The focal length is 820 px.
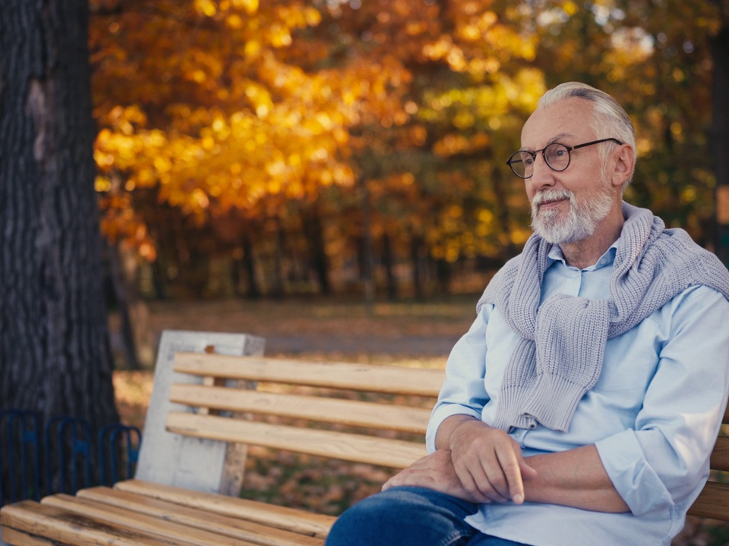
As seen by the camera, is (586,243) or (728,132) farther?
(728,132)

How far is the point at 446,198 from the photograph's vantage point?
23780 millimetres

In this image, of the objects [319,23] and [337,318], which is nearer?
[319,23]

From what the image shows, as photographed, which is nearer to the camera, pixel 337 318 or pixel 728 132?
pixel 728 132

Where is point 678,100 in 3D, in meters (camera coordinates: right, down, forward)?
(6.17, -3.40, 15.77)

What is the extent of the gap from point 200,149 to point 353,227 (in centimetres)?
1961

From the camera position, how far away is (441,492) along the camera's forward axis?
7.59ft

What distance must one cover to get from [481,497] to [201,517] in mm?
1243

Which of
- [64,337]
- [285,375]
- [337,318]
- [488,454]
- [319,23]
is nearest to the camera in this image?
[488,454]

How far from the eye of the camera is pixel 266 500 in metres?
5.35

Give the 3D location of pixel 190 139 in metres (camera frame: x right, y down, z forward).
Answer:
(-1.79, -1.39, 8.58)

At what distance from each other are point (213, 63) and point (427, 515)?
6565 millimetres

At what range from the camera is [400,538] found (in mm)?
2137

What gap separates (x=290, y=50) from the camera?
8994 millimetres

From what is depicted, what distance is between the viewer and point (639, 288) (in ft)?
7.16

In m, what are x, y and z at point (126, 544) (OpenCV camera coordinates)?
(-0.79, 0.91, 2.77)

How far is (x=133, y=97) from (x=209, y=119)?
787 mm

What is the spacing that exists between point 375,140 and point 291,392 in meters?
13.4

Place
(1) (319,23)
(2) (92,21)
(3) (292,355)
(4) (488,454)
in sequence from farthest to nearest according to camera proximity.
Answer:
(1) (319,23) > (3) (292,355) > (2) (92,21) > (4) (488,454)

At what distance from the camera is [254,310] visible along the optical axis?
2434 centimetres

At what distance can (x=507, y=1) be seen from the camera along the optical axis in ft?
42.7

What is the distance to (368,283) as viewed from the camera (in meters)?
20.6

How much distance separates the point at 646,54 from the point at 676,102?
16.9 feet
